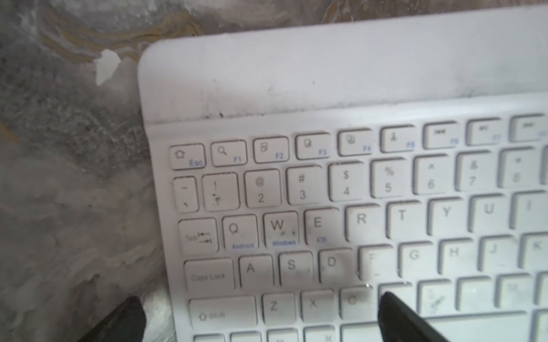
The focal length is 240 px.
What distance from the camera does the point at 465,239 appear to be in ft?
0.333

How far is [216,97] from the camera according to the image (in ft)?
0.294

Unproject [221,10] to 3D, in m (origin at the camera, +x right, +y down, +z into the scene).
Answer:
(-0.023, -0.066, 0.103)

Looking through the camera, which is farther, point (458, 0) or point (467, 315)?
point (458, 0)

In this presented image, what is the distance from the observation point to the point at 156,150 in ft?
0.293

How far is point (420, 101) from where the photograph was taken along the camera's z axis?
3.73 inches

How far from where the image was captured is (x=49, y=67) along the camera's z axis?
7.5 cm

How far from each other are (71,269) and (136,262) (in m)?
0.021

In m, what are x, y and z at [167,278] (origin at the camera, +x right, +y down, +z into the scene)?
(-0.046, 0.043, 0.100)

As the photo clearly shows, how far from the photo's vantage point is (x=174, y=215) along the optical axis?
0.093 metres

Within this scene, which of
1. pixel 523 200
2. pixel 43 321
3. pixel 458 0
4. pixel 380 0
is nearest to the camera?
pixel 43 321

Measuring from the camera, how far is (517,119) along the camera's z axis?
0.320 feet

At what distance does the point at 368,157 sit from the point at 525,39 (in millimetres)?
70

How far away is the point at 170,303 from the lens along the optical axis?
102 mm

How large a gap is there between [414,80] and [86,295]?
14.7 centimetres

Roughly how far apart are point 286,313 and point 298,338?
0.012m

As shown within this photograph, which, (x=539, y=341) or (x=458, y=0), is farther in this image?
(x=458, y=0)

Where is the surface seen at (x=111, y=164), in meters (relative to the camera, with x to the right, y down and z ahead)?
(-0.062, -0.002, 0.086)

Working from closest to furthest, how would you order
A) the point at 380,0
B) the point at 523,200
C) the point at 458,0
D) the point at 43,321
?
the point at 43,321
the point at 523,200
the point at 380,0
the point at 458,0

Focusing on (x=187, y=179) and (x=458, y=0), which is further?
(x=458, y=0)

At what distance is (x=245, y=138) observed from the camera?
0.093 metres

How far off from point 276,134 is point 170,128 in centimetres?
4.1

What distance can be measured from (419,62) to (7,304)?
16.7 centimetres
